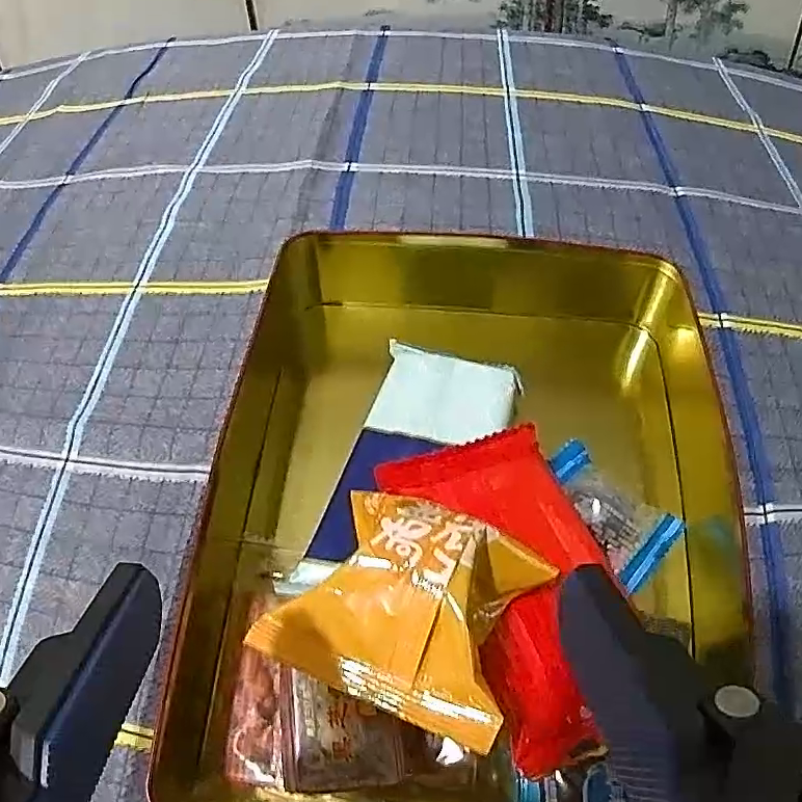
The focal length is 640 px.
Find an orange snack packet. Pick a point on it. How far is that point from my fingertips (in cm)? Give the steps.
Where the fingertips would meet: at (357, 570), depth ≈ 13.1 cm
Orange snack packet: at (393, 629), depth ≈ 14.8 cm
Forward = object depth − fingertip depth = 14.8 − 13.1 = 1.7 cm
Right of the fingertips ≈ 0.8 cm
Down from the fingertips ≈ 2.0 cm
Straight-line distance = √(forward² + right² + down²) = √(1.7² + 0.8² + 2.0²) = 2.7 cm
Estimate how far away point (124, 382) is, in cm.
29.4
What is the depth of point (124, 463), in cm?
26.8
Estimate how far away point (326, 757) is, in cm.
15.8
